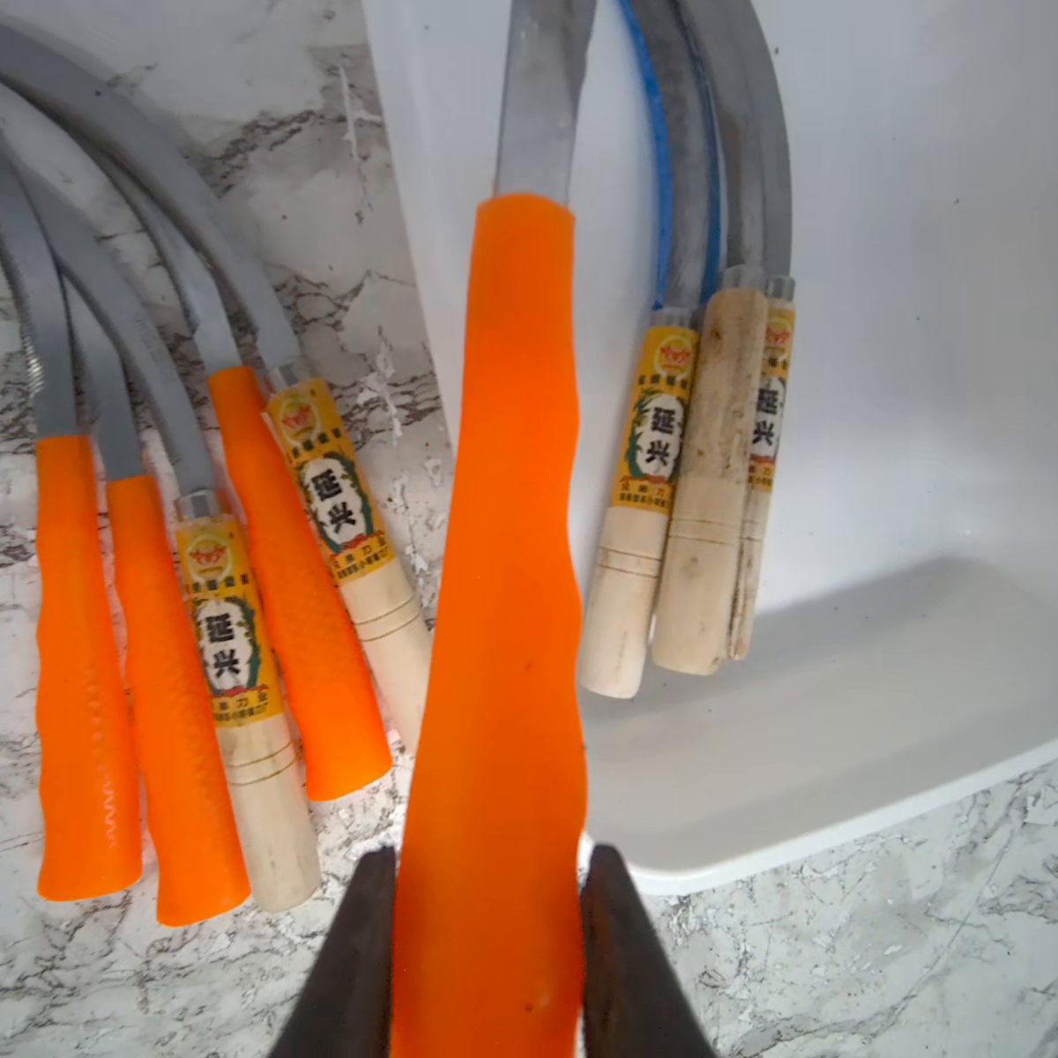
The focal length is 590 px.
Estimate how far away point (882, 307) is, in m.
0.25
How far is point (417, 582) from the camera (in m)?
0.23
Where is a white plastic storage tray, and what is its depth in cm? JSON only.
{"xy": [979, 597], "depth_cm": 24.4}
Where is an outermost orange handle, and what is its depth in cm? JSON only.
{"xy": [190, 817], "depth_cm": 20.4}
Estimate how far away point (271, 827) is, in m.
0.20
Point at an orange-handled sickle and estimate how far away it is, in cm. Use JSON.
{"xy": [331, 699], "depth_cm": 21.1}
